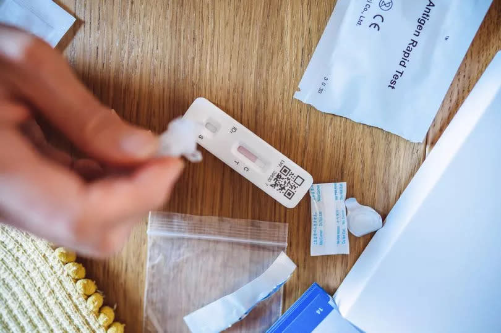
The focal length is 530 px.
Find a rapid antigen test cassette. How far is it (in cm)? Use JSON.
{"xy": [249, 154], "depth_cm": 25.6}
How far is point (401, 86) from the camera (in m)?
0.26
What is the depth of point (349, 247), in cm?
26.2
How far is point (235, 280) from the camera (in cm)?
26.2
